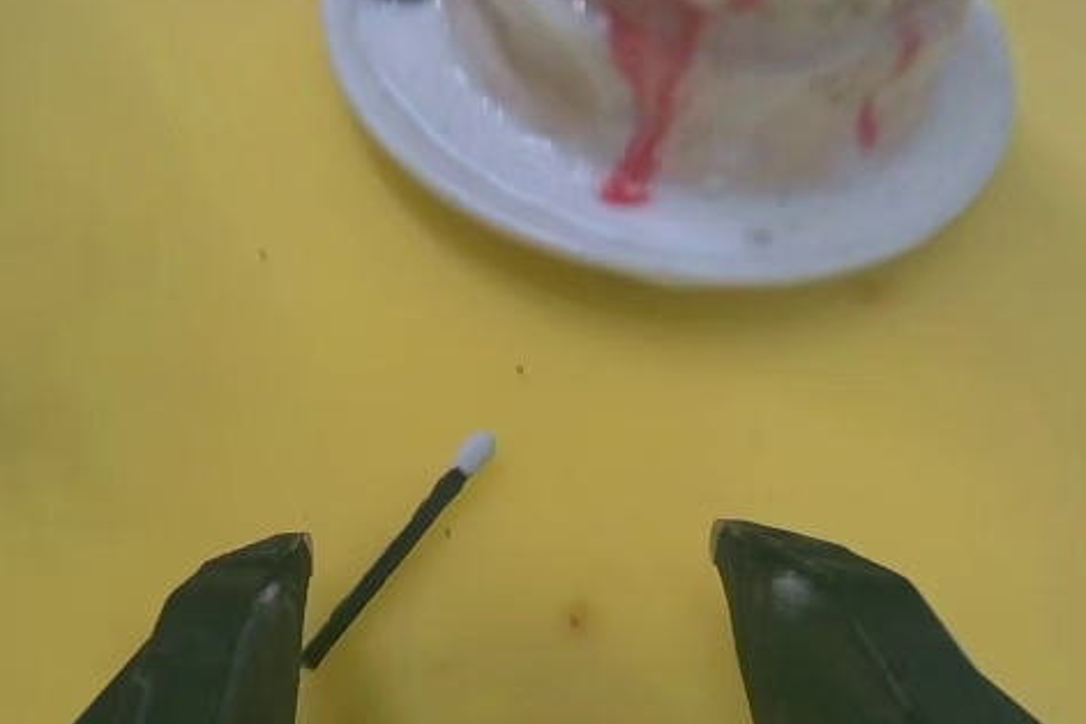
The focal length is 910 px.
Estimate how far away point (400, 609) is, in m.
0.12
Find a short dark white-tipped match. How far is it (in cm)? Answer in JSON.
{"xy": [390, 552], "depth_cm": 11.7}
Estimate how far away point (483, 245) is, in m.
0.15
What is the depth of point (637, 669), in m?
0.12
